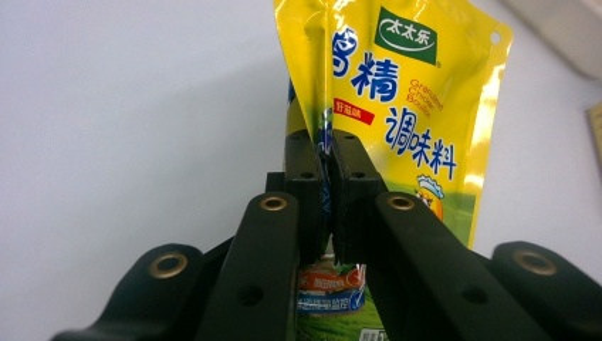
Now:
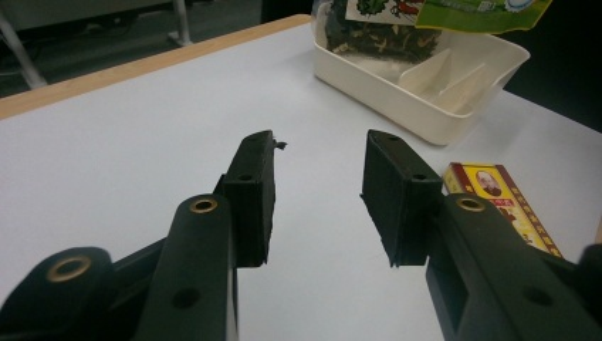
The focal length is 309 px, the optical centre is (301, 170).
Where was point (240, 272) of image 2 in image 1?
hidden
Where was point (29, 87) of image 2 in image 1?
out of view
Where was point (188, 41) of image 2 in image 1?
out of view
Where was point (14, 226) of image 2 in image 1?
[181, 56]
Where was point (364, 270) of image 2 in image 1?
[497, 182]
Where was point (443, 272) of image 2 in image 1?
on the gripper
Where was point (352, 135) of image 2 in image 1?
hidden
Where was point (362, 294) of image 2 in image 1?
[494, 202]
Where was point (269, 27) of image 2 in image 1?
out of view
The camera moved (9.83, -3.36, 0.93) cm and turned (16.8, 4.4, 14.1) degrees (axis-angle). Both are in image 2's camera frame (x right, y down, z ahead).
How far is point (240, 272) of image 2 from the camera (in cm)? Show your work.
Same point in image 1: hidden, so can't triangulate
Depth ≈ 23.4 cm
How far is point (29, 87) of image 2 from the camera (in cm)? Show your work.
Same point in image 1: out of view, so can't triangulate
Depth ≈ 140.2 cm
